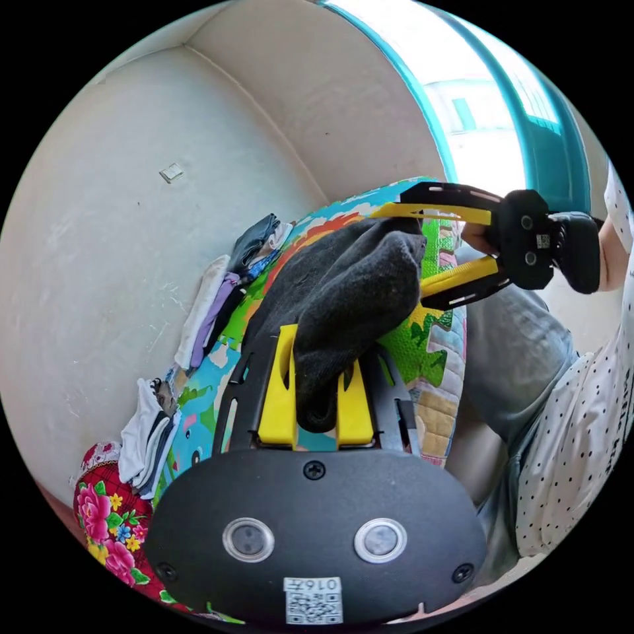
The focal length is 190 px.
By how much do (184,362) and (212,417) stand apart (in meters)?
0.281

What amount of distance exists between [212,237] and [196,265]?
0.189 meters

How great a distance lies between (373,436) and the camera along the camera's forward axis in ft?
0.205

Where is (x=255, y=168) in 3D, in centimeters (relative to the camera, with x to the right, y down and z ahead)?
(-45.9, -111.1, 101.4)

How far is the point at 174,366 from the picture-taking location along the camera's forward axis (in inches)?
30.01

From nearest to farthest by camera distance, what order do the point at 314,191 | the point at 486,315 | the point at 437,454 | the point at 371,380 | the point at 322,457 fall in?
1. the point at 322,457
2. the point at 371,380
3. the point at 437,454
4. the point at 486,315
5. the point at 314,191

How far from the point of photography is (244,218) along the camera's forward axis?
101.7 cm

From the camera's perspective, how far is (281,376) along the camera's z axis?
0.084 m

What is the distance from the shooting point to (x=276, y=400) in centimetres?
7.3

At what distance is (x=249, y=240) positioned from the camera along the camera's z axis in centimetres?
71.9

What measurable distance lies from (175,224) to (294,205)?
36.74 inches

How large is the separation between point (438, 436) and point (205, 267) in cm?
113.5

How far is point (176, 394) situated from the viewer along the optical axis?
0.593 meters

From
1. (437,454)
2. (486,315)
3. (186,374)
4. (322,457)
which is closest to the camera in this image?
(322,457)

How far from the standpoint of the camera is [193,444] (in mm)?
367

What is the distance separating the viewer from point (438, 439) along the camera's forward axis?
186 mm

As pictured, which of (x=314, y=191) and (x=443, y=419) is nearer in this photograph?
(x=443, y=419)

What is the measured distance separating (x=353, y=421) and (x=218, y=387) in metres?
0.499

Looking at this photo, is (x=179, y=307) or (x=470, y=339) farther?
(x=179, y=307)

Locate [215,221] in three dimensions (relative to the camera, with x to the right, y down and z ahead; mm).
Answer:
(-602, -586, 883)

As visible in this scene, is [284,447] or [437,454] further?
[437,454]

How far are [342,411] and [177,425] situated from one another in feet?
2.220

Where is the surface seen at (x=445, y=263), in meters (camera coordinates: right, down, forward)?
(0.223, -0.106, 0.278)
